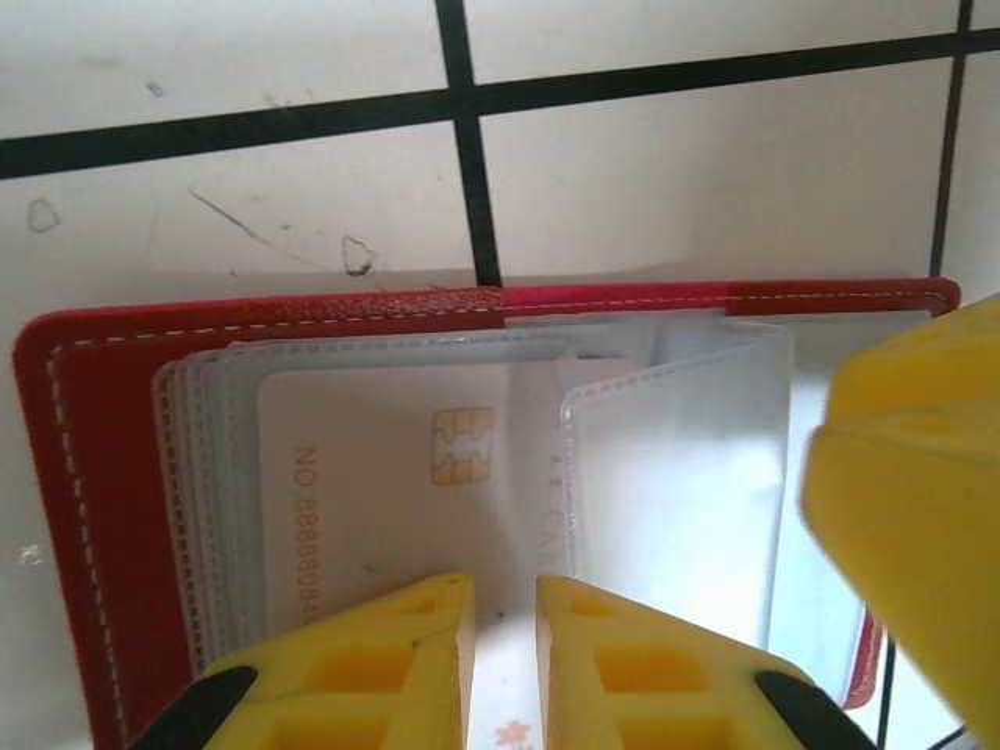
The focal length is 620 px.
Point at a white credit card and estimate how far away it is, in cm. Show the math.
Location: (403, 475)
Endpoints: (264, 562), (564, 552)
Apparent span = √((564 - 264)² + (562 - 552)²) = 300 px
True span ≈ 4.4 cm
Distance = focal length × true span / apparent span = 620 × 4.4 / 300 = 9.1 cm
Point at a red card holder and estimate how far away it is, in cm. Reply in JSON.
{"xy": [85, 363], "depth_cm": 7.2}
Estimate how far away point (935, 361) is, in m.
0.086
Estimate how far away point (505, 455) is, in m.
0.090
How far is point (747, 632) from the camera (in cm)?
11.3
